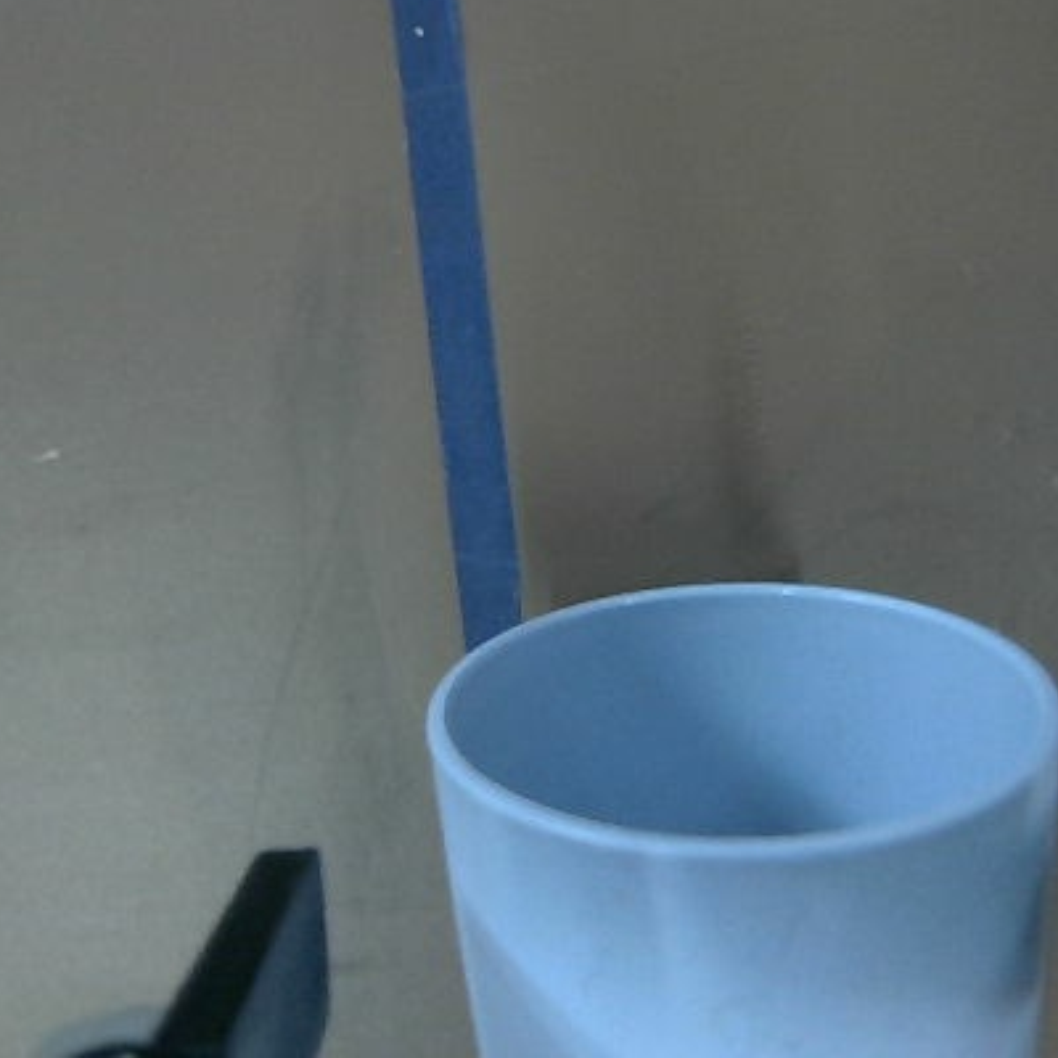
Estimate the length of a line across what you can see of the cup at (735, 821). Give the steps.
Actual size ≈ 7.6 cm
Endpoints: (443, 821), (1054, 821)
Size in pixels = 1054 - 443 = 611 px
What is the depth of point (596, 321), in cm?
19.2
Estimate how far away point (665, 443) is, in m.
0.194
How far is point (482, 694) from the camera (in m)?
0.172
